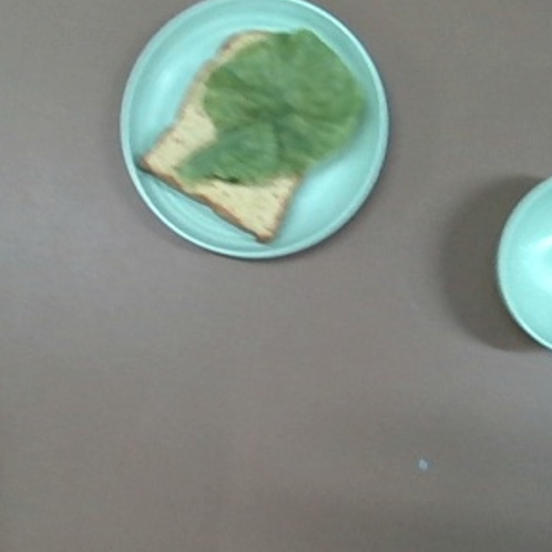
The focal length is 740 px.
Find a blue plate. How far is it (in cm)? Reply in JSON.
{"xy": [334, 192], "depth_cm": 56.0}
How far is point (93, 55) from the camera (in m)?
0.577
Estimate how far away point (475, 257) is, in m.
0.568
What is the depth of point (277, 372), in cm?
58.1
